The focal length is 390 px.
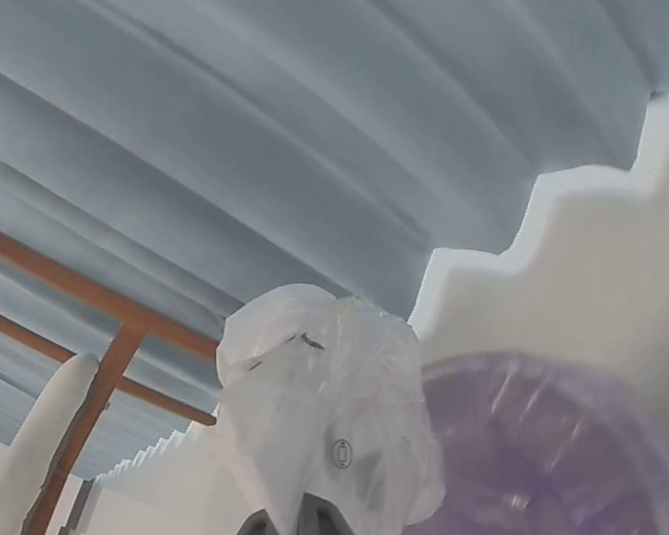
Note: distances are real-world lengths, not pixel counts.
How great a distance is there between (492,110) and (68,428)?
0.60 meters

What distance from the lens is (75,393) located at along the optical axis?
12.72 inches

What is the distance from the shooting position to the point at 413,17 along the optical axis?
0.42 meters

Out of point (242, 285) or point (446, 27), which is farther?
point (242, 285)

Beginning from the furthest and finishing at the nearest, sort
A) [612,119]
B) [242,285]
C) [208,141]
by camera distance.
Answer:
[242,285] → [208,141] → [612,119]

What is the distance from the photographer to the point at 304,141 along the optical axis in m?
0.54

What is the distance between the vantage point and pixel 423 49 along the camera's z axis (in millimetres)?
437

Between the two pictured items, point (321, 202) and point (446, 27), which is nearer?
point (446, 27)

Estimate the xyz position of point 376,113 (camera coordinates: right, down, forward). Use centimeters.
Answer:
(4.7, -17.1, 42.8)

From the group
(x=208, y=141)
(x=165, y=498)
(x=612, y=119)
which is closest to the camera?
(x=612, y=119)

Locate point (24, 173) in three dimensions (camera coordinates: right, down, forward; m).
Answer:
(-0.471, -0.156, 0.497)

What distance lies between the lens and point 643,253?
1.210 ft

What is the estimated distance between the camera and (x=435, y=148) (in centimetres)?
45.6

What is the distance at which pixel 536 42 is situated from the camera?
35.6 cm

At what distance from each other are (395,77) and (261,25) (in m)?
0.16

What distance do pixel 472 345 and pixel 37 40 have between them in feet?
2.28

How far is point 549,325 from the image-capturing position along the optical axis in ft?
1.40

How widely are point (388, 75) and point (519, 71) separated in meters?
0.15

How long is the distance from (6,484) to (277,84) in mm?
514

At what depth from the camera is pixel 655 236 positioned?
0.36 m

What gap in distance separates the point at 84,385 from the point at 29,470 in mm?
107

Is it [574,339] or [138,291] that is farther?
[138,291]

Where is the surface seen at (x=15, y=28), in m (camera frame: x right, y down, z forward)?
(-0.394, -0.318, 0.369)
